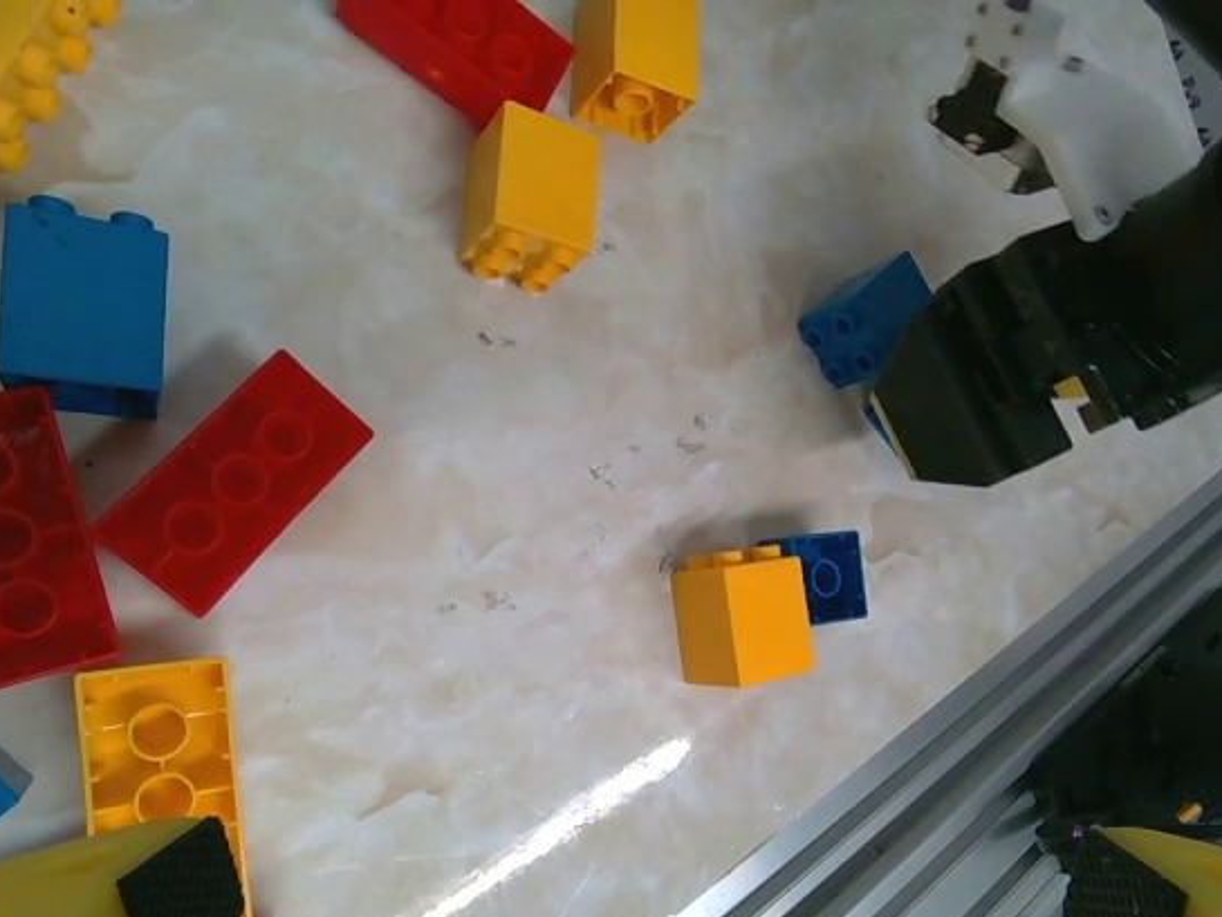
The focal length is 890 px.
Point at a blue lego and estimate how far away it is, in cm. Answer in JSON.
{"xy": [84, 281], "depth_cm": 19.5}
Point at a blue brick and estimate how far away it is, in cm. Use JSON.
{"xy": [830, 559], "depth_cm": 31.3}
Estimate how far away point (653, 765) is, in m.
0.293
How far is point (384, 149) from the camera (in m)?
0.266
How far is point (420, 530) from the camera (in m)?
0.261
